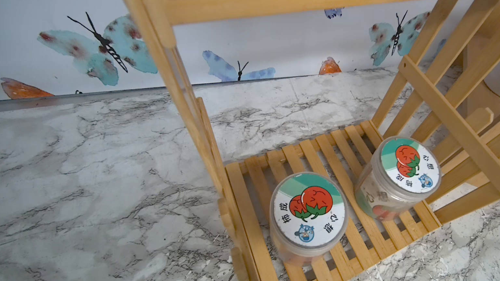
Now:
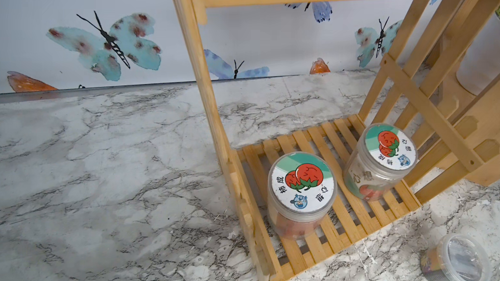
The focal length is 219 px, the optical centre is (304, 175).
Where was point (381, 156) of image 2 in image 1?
[399, 176]
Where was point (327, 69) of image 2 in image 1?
[338, 69]
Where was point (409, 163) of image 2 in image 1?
[431, 184]
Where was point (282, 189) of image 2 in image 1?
[286, 218]
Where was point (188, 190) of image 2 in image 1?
[186, 207]
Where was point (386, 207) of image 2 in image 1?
[402, 227]
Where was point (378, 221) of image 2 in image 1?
[393, 244]
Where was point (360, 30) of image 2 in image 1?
[375, 26]
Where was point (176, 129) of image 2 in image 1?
[175, 139]
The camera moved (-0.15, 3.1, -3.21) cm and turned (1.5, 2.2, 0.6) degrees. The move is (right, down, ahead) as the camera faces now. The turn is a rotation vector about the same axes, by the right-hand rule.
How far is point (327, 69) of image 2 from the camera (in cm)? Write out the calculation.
Match in image 1: (338, 69)
Lens distortion: small, but non-square pixels can throw off triangulation
Estimated depth ≈ 55.2 cm
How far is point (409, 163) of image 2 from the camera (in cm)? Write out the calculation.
Match in image 1: (431, 184)
Lens distortion: small
Corrected for the turn = (431, 184) rotated by (-1.5, -2.2, -0.6) degrees = (420, 188)
Parallax in y = 188 − 163 = 25 px
Pixels from centre = 188 − 175 = 13 px
Depth = (focal length × move down − pixels from centre × move ahead) ÷ parallax = (219 × 3.1 − 13 × (-3.21)) ÷ 25 = (678.9 − (-41.73)) ÷ 25 = 720.63 ÷ 25 = 28.8 cm
